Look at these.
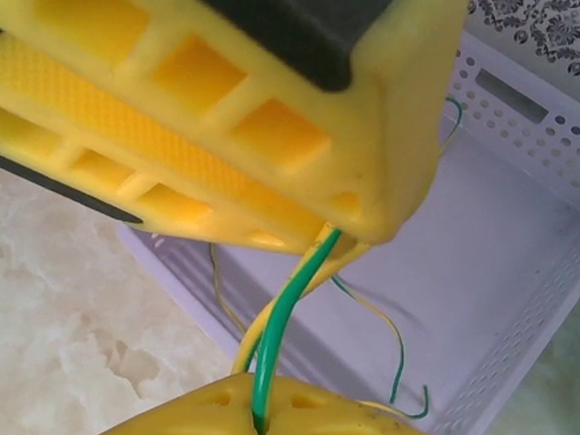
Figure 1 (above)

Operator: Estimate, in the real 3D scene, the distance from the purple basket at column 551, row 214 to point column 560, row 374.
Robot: 0.141 m
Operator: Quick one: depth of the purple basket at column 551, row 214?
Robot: 0.472 m
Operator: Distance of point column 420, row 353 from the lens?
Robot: 0.402 m
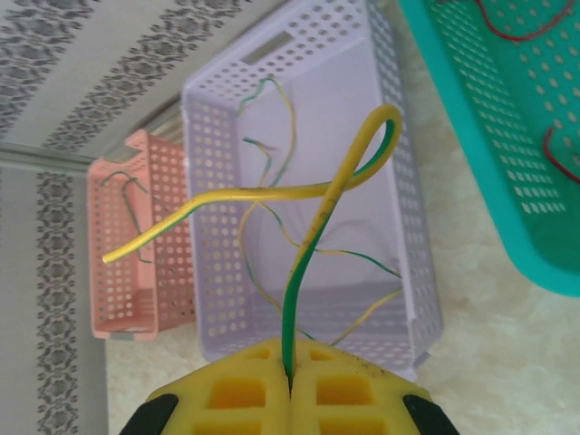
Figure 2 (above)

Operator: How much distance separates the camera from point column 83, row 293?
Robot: 0.791 m
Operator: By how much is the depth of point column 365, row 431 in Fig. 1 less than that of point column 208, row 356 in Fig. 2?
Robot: 0.318 m
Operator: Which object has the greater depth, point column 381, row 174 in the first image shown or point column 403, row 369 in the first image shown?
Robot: point column 403, row 369 in the first image shown
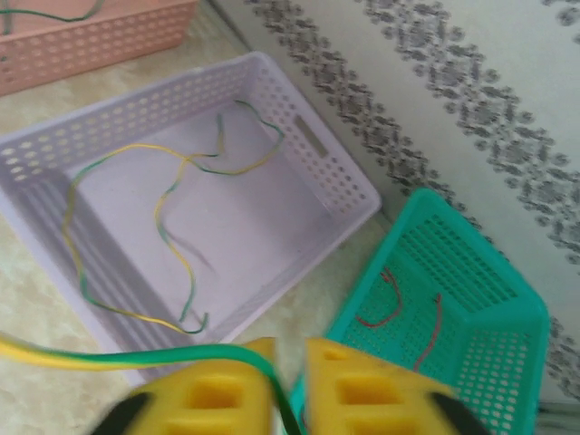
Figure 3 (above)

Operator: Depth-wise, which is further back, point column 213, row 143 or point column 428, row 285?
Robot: point column 428, row 285
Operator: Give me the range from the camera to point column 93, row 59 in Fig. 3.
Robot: 0.423 m
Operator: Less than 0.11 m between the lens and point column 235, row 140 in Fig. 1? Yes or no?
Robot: yes
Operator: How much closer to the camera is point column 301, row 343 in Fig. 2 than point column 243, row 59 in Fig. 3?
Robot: 0.354 m
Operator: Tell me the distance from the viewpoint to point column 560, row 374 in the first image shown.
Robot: 0.408 m
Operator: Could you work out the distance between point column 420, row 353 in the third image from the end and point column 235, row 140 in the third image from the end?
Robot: 0.376 m
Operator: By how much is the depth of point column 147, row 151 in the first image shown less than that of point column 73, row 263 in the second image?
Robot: 0.720 m
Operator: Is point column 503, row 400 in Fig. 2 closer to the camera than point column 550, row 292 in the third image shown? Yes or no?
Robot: yes
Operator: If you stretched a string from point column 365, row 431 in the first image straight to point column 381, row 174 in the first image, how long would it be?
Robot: 0.036 m
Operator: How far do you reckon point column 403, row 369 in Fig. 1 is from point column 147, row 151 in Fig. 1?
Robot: 0.363 m
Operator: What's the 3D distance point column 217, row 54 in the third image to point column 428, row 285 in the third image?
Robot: 0.479 m
